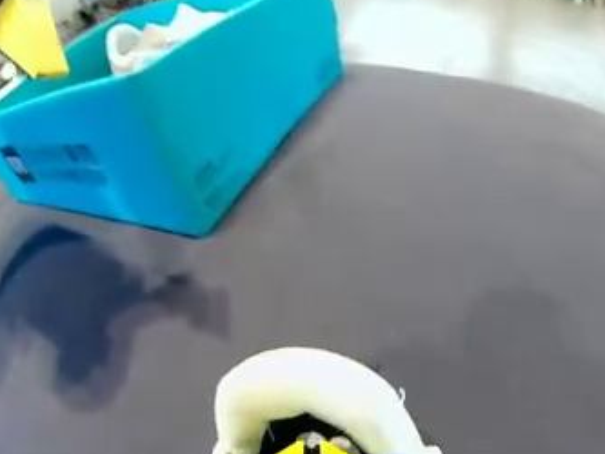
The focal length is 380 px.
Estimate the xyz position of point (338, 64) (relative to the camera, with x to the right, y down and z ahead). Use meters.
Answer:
(0.042, -0.203, 0.442)

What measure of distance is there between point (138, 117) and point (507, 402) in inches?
10.42

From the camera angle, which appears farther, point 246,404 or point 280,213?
point 280,213

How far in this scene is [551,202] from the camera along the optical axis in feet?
0.84

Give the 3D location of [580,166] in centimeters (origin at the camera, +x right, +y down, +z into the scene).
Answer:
(25.1, -7.0, 28.3)

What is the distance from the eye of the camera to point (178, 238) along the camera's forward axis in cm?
29.3

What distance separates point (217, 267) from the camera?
264mm

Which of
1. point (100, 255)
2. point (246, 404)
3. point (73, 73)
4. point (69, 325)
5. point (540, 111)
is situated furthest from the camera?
point (73, 73)

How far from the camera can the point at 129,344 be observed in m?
0.23

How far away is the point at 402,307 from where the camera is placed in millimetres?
216

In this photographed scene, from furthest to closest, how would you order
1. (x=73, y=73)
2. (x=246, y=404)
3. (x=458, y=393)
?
(x=73, y=73) → (x=458, y=393) → (x=246, y=404)

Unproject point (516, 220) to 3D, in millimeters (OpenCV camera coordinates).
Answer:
(155, -11, 249)

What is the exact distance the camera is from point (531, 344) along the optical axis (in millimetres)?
183

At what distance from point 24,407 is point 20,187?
291 mm

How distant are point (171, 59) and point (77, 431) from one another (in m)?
0.24

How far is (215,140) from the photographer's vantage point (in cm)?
27.0

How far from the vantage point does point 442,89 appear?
0.40 meters

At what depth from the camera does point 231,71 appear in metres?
0.27

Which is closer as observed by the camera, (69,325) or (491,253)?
(491,253)

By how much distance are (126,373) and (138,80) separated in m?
0.18

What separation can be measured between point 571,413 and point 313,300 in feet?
0.55

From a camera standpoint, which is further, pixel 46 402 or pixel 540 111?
pixel 540 111

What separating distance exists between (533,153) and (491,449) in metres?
0.26
